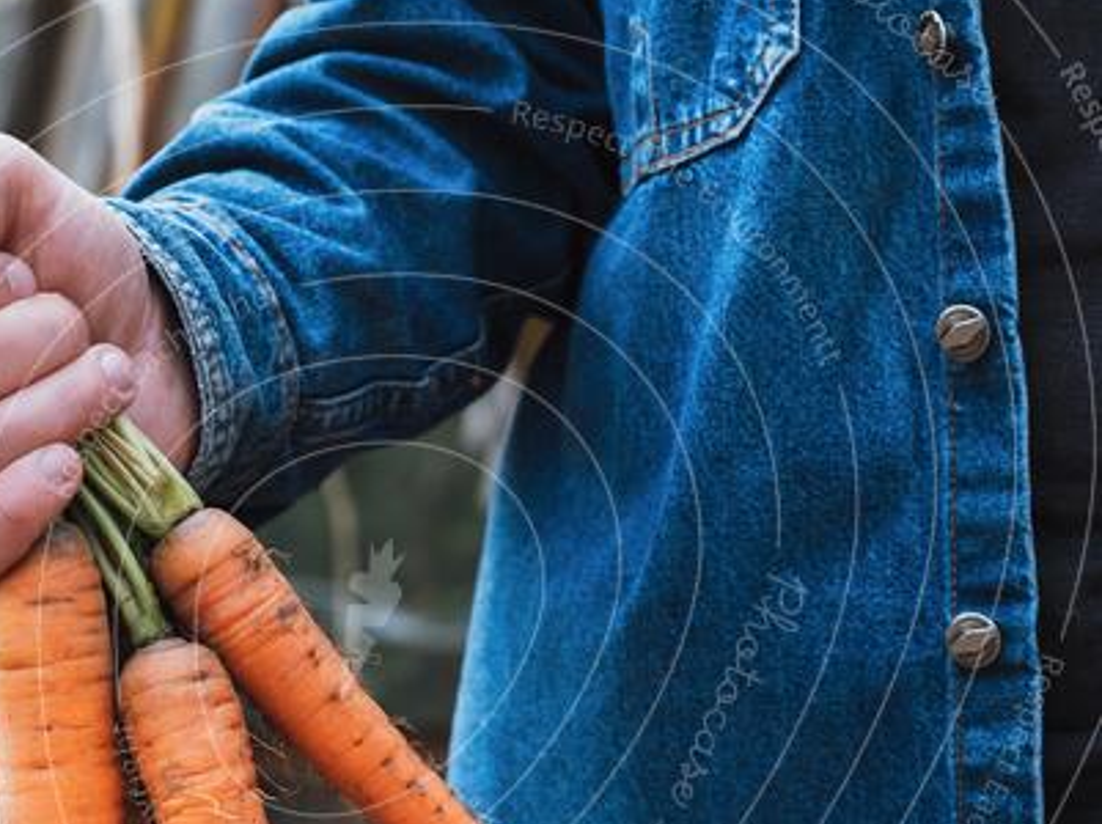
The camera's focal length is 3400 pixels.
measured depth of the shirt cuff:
0.825 m
